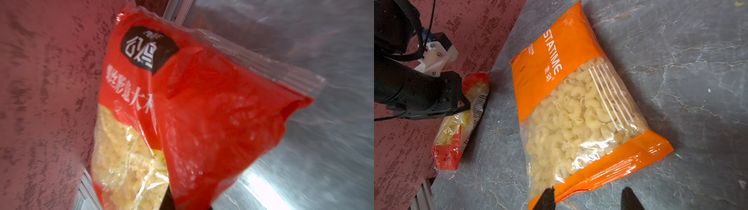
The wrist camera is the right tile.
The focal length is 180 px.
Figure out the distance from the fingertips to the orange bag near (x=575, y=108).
13.0 cm
